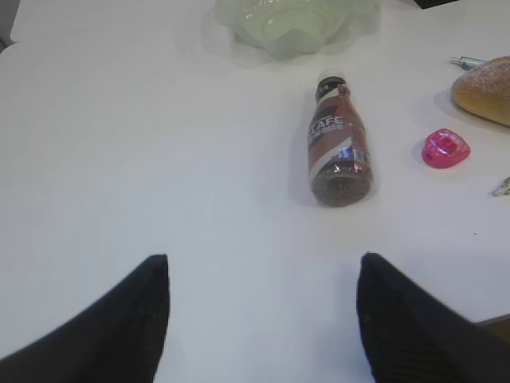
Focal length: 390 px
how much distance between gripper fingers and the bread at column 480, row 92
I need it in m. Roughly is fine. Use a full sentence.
From the end effector fingertips to the bread at column 480, row 92 it is 0.37 m.

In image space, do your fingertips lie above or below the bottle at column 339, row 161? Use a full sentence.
In the camera image, the fingertips are below the bottle at column 339, row 161.

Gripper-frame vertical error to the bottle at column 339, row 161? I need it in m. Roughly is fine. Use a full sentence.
In the gripper's own frame, the vertical correction needed to align with the bottle at column 339, row 161 is 0.04 m down.

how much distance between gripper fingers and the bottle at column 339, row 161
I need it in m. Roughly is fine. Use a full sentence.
From the end effector fingertips to the bottle at column 339, row 161 it is 0.24 m.

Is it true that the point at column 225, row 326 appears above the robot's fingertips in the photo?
No.

